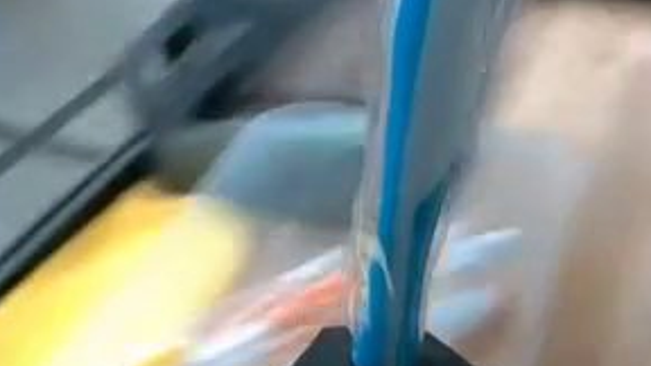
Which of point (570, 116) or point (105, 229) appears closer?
point (105, 229)

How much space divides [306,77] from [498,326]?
0.24 metres

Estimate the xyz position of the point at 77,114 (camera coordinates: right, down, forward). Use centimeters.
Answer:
(-76.9, -21.1, 228.6)

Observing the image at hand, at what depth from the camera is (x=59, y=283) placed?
362mm

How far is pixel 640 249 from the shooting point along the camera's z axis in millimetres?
363

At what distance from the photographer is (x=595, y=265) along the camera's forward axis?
14.05 inches

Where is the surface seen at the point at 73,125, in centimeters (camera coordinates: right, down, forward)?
(-76.4, -17.2, 222.9)

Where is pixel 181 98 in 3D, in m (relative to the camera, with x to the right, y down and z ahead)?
(-0.084, -0.049, 0.434)

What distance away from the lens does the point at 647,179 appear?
0.41 meters

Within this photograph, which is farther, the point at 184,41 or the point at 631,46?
the point at 631,46

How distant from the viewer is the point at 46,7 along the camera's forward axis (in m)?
2.95

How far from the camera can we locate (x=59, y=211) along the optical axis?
0.40m

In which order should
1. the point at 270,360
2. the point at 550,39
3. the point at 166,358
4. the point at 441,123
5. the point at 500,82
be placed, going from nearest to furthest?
the point at 441,123 < the point at 166,358 < the point at 270,360 < the point at 500,82 < the point at 550,39

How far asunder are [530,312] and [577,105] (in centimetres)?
18.6

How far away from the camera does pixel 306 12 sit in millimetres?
489

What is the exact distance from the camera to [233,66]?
0.50 m

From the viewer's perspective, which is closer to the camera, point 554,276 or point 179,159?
point 554,276

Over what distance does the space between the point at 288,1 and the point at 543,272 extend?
0.792 ft

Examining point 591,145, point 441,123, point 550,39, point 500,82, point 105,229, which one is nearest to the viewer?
point 441,123

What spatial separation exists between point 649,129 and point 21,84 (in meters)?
2.37

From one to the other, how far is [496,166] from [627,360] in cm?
15.1

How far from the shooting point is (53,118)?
2264 millimetres

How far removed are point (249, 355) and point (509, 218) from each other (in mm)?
194
